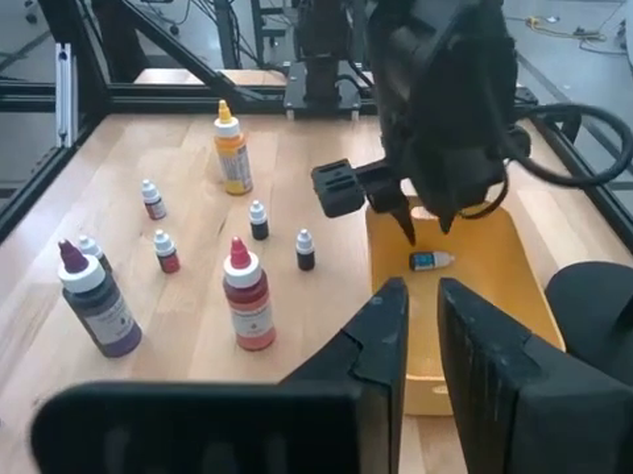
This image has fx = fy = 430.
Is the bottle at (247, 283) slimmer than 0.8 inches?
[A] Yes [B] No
B
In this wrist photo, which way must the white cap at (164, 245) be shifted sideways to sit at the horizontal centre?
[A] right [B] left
A
